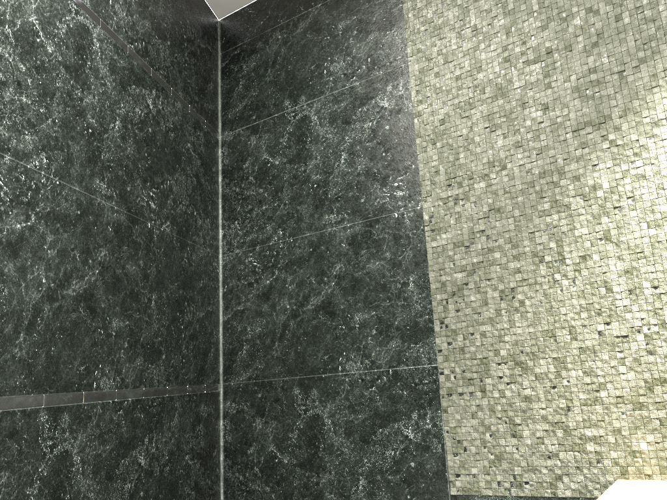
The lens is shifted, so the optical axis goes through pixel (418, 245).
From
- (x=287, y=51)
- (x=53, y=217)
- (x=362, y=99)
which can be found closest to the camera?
(x=53, y=217)

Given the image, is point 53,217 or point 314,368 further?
point 314,368

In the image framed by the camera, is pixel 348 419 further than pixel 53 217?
Yes

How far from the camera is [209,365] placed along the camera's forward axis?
230cm

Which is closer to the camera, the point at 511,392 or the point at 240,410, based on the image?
the point at 511,392

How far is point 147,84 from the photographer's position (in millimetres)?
2014

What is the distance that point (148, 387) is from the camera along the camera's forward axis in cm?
184

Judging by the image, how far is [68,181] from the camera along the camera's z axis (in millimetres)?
1536

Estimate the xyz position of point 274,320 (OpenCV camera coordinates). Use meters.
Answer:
(-0.58, 0.30, 2.29)

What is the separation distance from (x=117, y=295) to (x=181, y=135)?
79cm

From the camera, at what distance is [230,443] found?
2.31m

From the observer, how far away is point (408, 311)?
1.97m

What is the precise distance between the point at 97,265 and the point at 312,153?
3.10ft

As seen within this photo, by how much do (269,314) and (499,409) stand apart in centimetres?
104

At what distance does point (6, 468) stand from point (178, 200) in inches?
44.6

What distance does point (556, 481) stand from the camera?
163 cm

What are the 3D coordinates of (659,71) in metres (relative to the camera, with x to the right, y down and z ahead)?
(0.70, -0.51, 1.65)

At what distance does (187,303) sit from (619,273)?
1554 mm

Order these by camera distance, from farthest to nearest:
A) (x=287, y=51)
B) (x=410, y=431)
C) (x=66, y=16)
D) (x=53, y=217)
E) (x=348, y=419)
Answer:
(x=287, y=51)
(x=348, y=419)
(x=410, y=431)
(x=66, y=16)
(x=53, y=217)

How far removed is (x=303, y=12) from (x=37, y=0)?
1.16 meters

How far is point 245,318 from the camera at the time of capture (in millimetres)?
2371

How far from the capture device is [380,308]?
203cm

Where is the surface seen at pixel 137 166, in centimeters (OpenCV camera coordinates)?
(-94, -26, 190)
